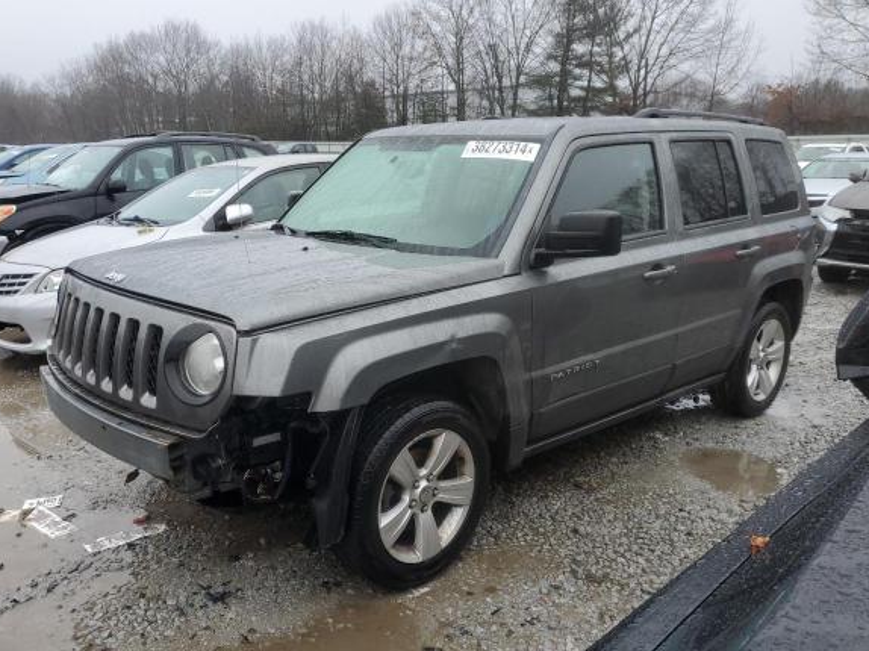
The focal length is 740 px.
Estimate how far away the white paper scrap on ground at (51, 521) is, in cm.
369.7
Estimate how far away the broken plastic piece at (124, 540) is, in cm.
353.9
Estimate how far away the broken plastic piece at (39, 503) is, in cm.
391.1
